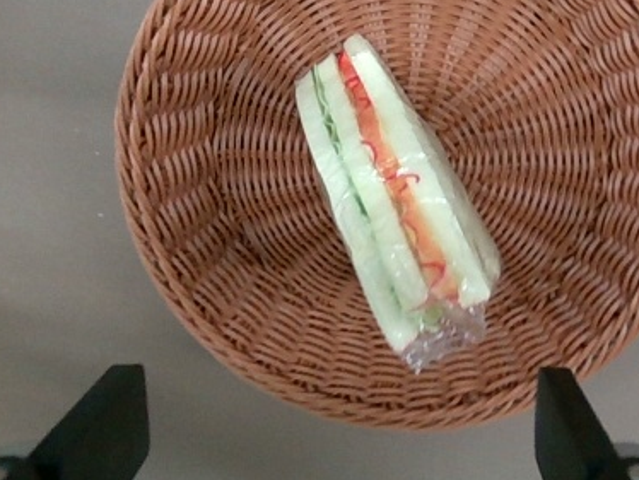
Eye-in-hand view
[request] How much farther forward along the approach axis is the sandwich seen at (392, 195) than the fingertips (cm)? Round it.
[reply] 13 centimetres.
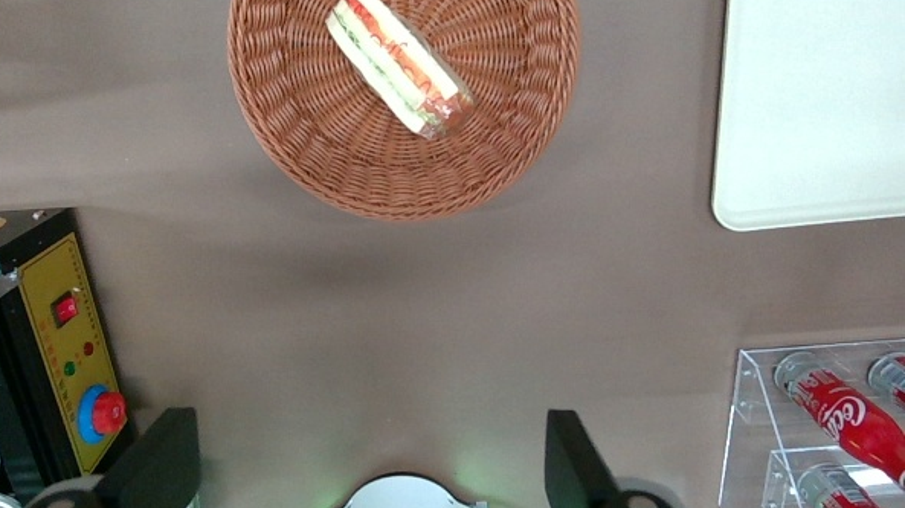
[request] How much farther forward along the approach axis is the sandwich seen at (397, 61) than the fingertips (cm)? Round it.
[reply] 31 centimetres.
